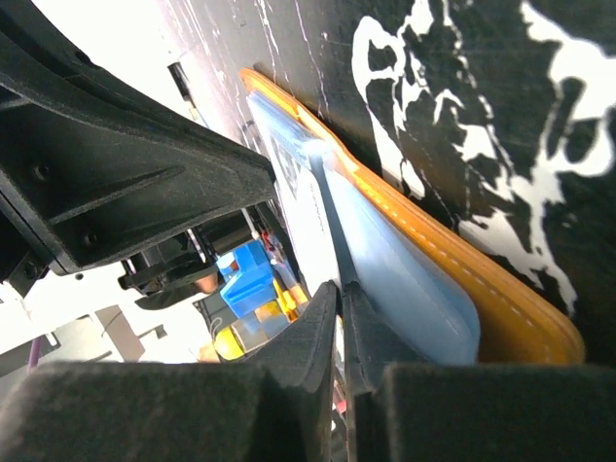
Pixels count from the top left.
Question: What is the range offset of the pale blue card at 409,279 behind point 528,358 in cm? Answer in JSON.
Answer: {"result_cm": 3.0}

Question: whether point 18,54 is farther from the viewer than the holder at 516,319
Answer in JSON.
Answer: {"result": true}

Question: Compute the depth of point 289,106 in camera coordinates. Use cm. Answer in JSON.
Answer: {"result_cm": 13.6}

Question: From this vantage point, how far off is point 142,227 in cm? Answer in JSON.
Answer: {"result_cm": 17.6}

Question: What's the depth to point 440,135 in cm? Answer in JSON.
Answer: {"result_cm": 6.7}

